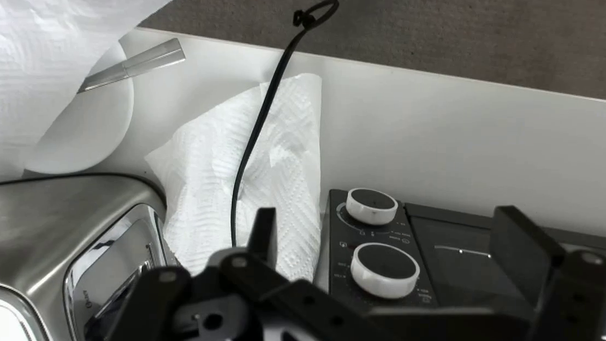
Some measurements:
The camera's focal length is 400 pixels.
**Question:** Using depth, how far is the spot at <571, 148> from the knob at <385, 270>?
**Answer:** 26.8 cm

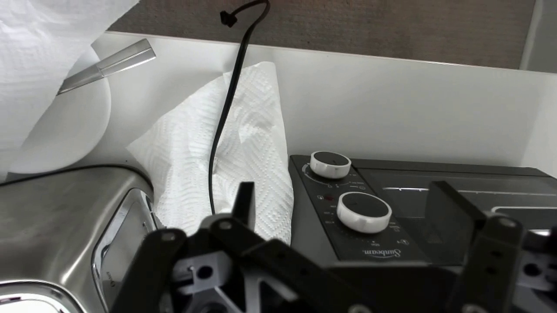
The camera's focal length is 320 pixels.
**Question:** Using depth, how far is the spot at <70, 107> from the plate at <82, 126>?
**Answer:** 2.2 cm

